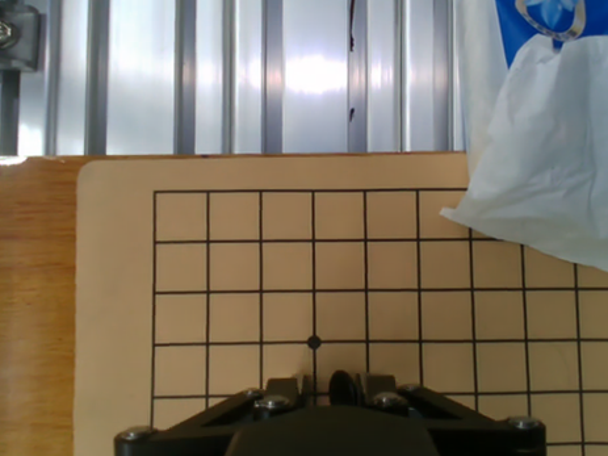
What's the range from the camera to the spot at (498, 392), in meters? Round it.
0.26 m
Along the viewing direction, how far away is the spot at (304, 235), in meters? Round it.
0.27 m
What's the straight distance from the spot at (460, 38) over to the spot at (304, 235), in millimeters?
117 mm
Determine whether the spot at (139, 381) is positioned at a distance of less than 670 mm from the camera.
yes
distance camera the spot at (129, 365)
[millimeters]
272 mm
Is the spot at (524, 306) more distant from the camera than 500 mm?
no
